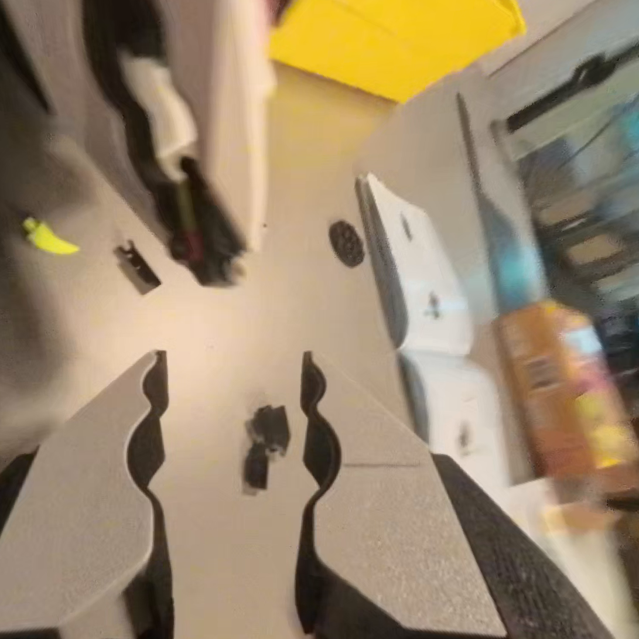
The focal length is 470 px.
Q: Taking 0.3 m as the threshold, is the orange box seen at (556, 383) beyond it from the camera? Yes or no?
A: yes
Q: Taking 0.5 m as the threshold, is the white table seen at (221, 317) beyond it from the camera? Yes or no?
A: no
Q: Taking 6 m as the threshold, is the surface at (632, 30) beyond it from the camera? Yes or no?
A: no
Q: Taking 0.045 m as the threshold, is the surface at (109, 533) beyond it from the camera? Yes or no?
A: yes
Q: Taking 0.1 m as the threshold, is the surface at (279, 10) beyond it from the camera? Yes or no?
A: yes
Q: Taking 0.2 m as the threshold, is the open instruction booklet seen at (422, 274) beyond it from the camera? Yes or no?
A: yes
